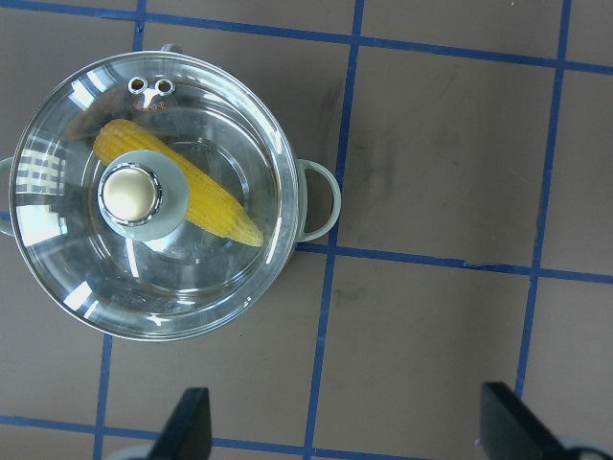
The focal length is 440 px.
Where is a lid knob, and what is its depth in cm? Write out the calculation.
Position in the image: (130, 196)
Edges: (110, 172), (153, 214)
Span in pixels = √((153 - 110)² + (214 - 172)²) = 60 px
Actual span ≈ 4.1 cm
Depth = focal length × actual span / span in pixels = 440 × 4.1 / 60 = 30.1 cm
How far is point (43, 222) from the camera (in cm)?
38.2
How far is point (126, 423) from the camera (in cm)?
51.2
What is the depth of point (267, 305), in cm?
50.8
